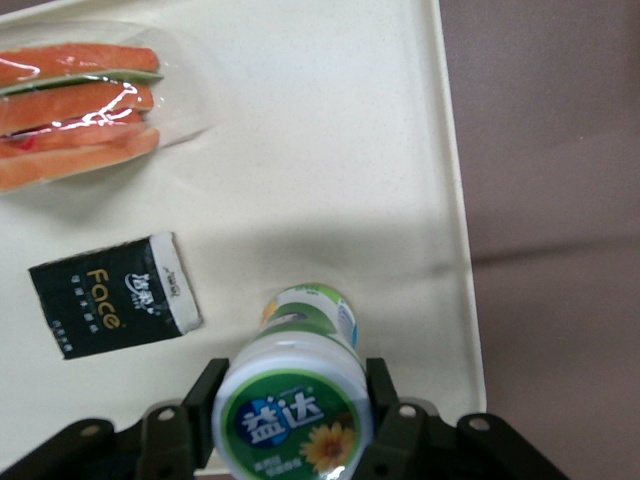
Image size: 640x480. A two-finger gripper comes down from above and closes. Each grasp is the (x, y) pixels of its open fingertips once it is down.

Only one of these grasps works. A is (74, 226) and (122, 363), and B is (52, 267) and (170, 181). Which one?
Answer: A

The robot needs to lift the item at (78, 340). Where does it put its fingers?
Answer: [[104, 226], [147, 352]]

